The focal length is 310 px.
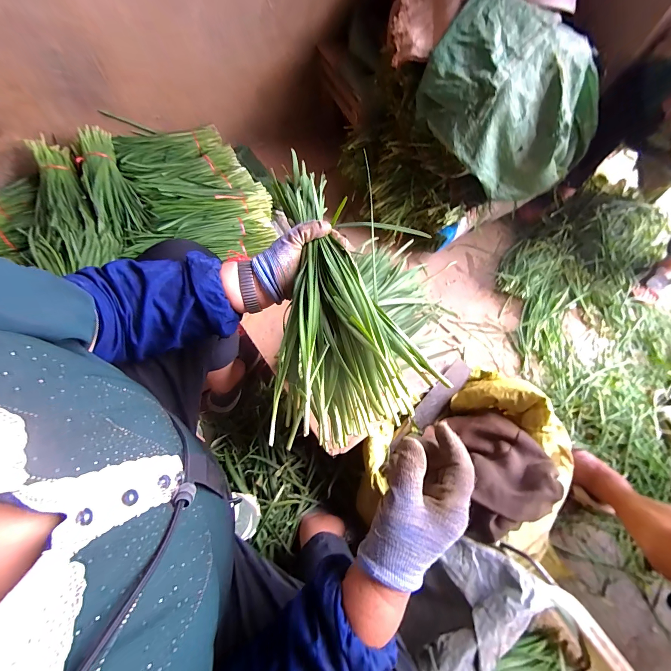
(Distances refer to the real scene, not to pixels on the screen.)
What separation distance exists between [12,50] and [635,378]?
2.013 meters

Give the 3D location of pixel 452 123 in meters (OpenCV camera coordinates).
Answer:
(0.321, -0.580, 0.855)

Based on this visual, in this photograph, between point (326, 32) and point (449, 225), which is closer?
point (449, 225)

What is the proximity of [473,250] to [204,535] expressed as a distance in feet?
3.980

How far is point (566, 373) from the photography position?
982mm

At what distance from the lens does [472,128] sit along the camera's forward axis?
2.741 ft

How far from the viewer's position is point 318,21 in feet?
3.687

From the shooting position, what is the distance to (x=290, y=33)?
107.3 centimetres

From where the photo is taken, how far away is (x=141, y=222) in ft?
3.085

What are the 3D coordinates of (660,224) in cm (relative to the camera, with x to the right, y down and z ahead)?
(124.6, -42.5, 120.0)

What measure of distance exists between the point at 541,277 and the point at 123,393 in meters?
1.238

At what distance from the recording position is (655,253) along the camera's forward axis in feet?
3.847

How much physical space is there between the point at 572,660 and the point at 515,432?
1.052 ft

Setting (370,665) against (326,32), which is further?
(326,32)

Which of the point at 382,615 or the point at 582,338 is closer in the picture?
the point at 382,615

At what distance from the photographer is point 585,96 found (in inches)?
34.26

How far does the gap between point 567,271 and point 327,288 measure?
3.817ft

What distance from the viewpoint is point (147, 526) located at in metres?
0.236

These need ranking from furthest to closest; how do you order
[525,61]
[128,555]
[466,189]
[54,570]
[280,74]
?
[280,74], [466,189], [525,61], [128,555], [54,570]

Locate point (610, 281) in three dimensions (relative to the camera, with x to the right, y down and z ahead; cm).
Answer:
(101.1, -19.8, 115.2)

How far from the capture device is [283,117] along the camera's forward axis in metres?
1.286

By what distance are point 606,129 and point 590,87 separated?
318mm

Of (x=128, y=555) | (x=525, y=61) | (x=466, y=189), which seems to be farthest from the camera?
(x=466, y=189)
